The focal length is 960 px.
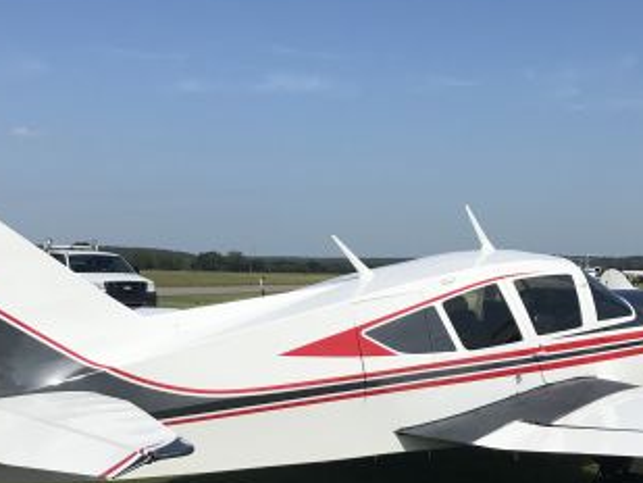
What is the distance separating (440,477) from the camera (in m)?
8.68

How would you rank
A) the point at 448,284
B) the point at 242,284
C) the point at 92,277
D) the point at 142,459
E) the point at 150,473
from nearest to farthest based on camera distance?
the point at 142,459, the point at 150,473, the point at 448,284, the point at 92,277, the point at 242,284

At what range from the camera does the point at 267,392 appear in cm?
673

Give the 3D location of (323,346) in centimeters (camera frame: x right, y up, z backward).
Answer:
(2, -78, -709)

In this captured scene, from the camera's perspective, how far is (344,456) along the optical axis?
7.14 m

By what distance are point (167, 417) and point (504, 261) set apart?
3.42 metres

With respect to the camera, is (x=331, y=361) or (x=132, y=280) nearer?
(x=331, y=361)

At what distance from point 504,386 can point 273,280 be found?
68.0m

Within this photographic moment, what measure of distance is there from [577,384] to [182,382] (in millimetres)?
3498

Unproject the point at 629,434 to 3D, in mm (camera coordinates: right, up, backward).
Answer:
(2208, -1379, -6760)

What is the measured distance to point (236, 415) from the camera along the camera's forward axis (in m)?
6.59

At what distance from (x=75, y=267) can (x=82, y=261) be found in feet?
1.17

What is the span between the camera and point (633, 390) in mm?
7813

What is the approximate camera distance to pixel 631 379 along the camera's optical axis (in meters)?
8.64

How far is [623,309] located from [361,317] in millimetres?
2824

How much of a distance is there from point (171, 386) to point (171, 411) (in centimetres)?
17

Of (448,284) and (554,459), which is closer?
(448,284)

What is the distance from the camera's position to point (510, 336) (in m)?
7.95

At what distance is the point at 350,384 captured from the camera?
7130 mm

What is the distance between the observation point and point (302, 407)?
6.88 meters

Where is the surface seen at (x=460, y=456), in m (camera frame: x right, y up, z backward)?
(1.41, -2.19, -9.58)

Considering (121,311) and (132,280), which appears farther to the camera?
(132,280)

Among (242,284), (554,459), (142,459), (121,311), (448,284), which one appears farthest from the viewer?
(242,284)
